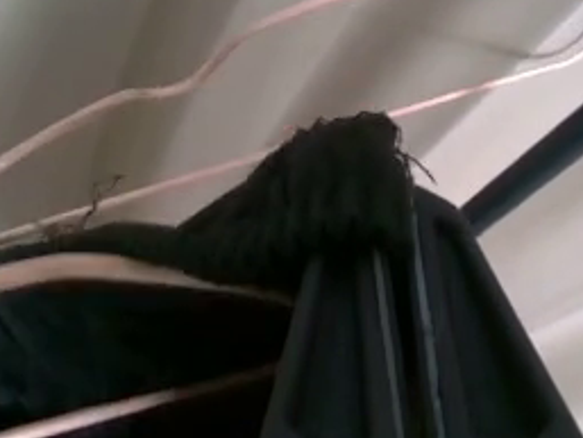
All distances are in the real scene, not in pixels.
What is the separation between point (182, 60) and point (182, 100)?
49 mm

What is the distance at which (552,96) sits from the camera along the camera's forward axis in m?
0.523

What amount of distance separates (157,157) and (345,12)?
29.9 centimetres

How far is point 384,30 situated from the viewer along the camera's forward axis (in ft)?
1.795

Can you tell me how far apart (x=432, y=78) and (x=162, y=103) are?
0.268 metres

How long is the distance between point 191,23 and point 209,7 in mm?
28

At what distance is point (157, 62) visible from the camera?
66.6 centimetres

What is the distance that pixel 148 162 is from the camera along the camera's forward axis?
2.572ft

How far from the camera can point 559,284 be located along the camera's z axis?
67.4cm

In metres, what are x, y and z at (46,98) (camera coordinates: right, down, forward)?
(-0.237, -0.117, 0.730)

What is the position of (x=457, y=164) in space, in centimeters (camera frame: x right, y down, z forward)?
(13.8, -4.5, 60.0)

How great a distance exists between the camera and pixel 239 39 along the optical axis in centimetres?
60.3

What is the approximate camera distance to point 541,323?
0.720 m

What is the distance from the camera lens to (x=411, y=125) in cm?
59.3

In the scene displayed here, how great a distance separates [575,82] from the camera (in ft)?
1.665

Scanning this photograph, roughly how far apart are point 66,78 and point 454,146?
1.202 ft

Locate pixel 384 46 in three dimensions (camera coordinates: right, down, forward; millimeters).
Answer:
(72, -131, 558)
